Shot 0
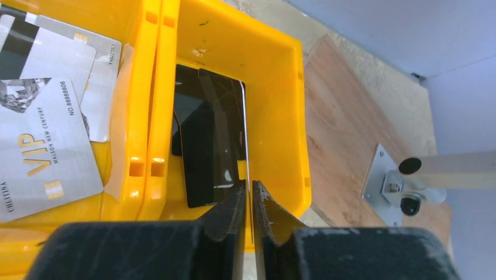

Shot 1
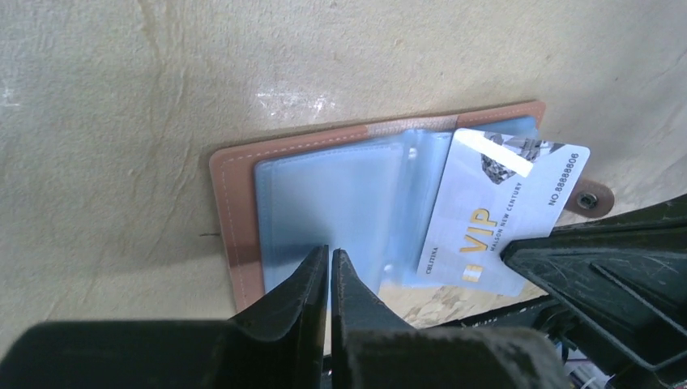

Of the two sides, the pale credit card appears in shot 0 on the left.
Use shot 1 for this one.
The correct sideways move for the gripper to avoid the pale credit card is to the left.
